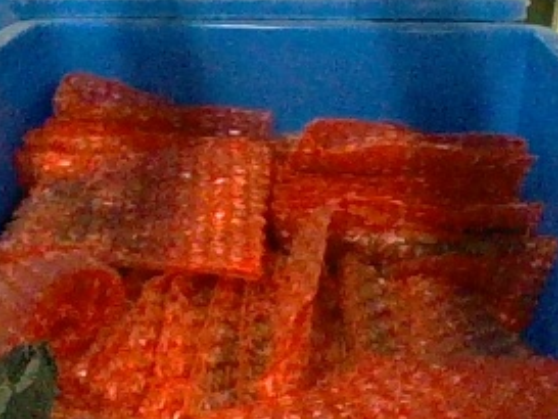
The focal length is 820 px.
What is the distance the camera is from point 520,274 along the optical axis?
0.444 metres

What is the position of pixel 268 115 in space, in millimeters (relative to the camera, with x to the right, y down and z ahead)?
(-6, -60, 517)

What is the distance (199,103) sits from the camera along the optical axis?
552 mm

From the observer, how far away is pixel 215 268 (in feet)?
1.280

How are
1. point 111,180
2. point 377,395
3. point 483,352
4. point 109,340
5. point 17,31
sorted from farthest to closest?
point 17,31
point 111,180
point 483,352
point 109,340
point 377,395

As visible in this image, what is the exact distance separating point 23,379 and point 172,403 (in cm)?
23.0

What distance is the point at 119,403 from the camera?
0.306 metres

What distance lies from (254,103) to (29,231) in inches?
7.37

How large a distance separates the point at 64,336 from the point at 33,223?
0.338 ft

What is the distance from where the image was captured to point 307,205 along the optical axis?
1.453ft

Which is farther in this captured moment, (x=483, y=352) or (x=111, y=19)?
(x=111, y=19)

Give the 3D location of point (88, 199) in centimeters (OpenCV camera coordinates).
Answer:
(-10.3, -0.6, 44.9)

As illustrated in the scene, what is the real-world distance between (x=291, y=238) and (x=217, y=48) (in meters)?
0.173

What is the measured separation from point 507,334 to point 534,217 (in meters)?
0.082

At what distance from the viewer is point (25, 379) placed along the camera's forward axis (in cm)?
9.0

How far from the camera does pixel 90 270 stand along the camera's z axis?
13.92 inches

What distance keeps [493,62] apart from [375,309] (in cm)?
22.3

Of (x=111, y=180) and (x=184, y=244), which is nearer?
(x=184, y=244)

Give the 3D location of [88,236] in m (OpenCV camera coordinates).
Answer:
(-0.096, 0.013, 0.420)

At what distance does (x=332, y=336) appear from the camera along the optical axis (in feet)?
1.248

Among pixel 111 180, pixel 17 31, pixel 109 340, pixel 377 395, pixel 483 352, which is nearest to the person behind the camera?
pixel 377 395

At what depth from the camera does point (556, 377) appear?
29.1cm
